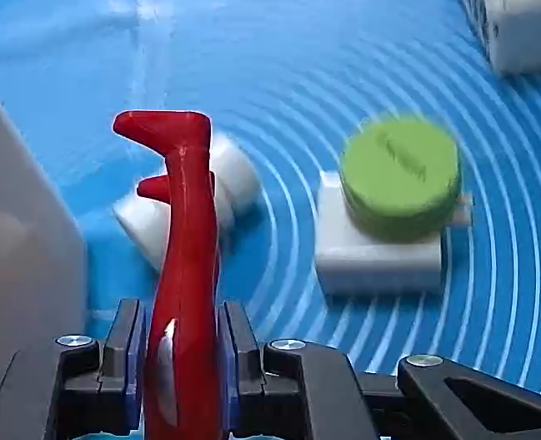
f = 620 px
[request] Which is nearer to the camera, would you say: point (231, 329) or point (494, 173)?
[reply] point (231, 329)
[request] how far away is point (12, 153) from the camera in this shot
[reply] 21.6 cm
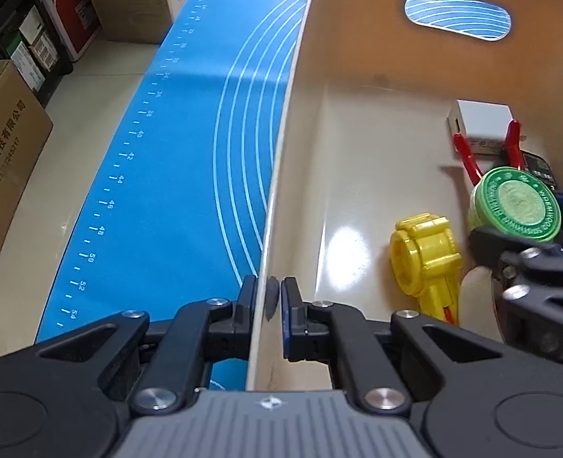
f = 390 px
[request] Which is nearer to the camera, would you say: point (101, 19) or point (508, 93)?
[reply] point (508, 93)
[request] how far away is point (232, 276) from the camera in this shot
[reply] 22.7 cm
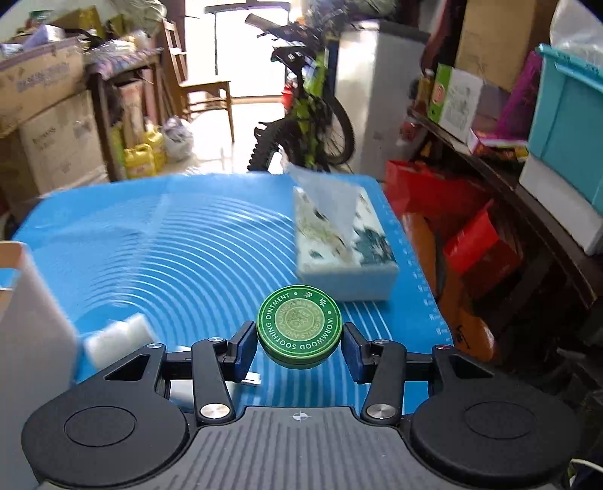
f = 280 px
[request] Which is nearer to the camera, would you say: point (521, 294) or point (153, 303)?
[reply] point (153, 303)
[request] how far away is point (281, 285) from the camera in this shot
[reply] 28.1 cm
